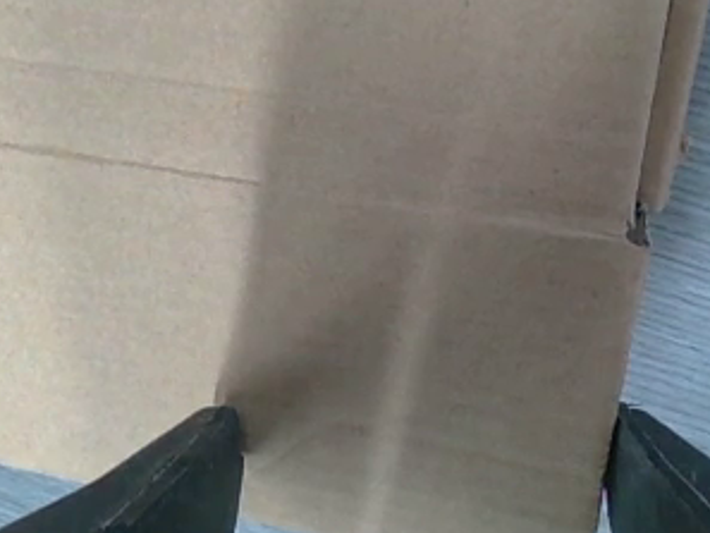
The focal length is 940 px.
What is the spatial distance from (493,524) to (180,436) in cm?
4.8

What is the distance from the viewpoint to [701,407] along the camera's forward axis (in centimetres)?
21.1

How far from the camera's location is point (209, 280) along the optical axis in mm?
143

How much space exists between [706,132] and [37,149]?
12.9cm

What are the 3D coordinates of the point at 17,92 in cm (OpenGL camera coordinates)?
(-5.0, 2.6, -14.6)

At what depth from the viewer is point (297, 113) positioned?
134mm

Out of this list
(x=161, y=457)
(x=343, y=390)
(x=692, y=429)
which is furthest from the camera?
(x=692, y=429)

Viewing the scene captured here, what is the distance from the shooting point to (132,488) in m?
0.108

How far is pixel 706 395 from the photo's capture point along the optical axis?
0.687 feet

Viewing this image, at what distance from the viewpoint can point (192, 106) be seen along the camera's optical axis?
13.8cm

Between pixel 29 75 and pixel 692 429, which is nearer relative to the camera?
pixel 29 75

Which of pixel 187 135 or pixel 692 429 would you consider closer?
pixel 187 135

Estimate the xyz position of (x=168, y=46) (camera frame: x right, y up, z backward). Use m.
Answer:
(-0.026, 0.031, -0.137)

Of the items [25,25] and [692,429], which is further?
[692,429]

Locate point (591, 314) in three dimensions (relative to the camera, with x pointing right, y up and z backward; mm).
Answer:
(33, -7, -128)

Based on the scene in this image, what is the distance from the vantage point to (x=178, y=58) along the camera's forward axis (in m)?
0.137

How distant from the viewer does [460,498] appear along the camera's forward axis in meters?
0.139

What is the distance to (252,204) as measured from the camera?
0.138m

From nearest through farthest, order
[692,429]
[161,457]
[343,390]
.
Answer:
1. [161,457]
2. [343,390]
3. [692,429]

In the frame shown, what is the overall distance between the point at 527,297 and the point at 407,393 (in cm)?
2.3

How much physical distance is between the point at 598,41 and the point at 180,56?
58 millimetres

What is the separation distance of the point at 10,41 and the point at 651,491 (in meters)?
0.111

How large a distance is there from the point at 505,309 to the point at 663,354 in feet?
0.307
